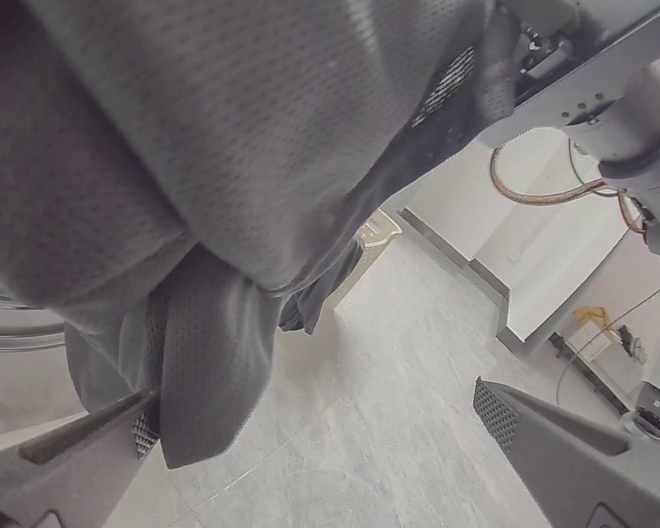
Can you tell how far the spot at (497, 331) is from the camera? Report lengths in inches.
68.7 inches
Estimate, in the real 3D scene, the distance from the spot at (350, 307) to the spot at (497, 331). Report lengths in inches.
44.6 inches
Tell which is farther away: the spot at (203, 493) or the spot at (488, 371).
the spot at (488, 371)
Give the depth of the spot at (350, 307) relative to the camera. Report lengths in inches.
44.4 inches
Has the spot at (463, 195) got more than 65 inches of space between it and the camera? Yes or no?
yes
